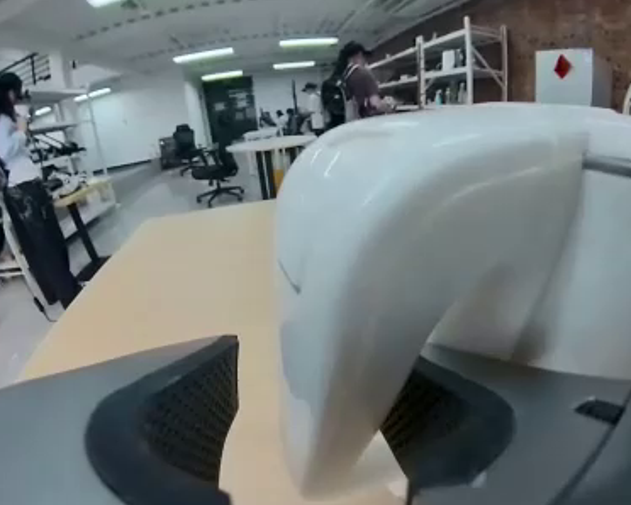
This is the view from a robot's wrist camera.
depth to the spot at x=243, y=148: 2.32 metres
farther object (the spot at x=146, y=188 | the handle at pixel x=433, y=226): The spot at x=146, y=188
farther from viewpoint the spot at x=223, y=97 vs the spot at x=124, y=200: The spot at x=223, y=97
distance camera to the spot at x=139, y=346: 0.31 metres
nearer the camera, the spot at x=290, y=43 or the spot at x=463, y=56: The spot at x=463, y=56
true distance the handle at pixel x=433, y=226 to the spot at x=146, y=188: 5.28 metres
